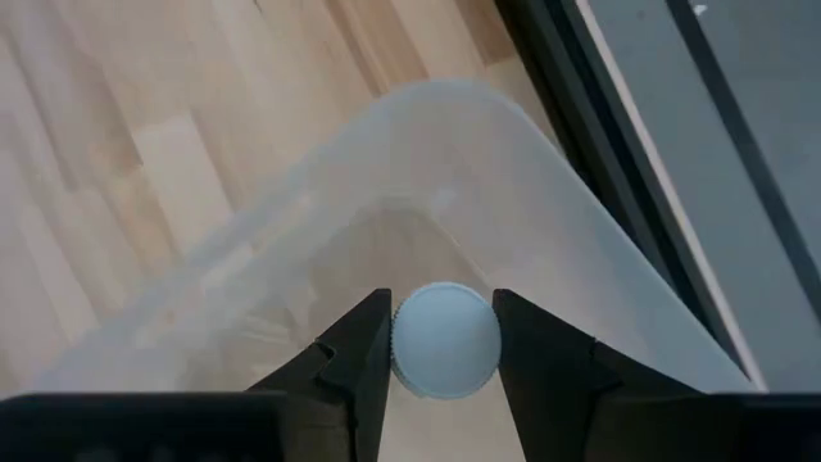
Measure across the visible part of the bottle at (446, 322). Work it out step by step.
Physical size ≈ 2.6 cm
Opposite edges: (446, 282), (446, 398)
Size in the image = 398 - 282 = 116 px
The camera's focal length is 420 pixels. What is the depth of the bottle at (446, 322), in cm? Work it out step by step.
Distance from the camera = focal length × physical size / size in the image = 420 × 2.6 / 116 = 9.4 cm
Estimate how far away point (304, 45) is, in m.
0.17
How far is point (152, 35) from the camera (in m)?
0.16
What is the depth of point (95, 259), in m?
0.15
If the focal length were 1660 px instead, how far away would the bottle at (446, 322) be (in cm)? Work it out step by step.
Distance from the camera = focal length × physical size / size in the image = 1660 × 2.6 / 116 = 37.2 cm
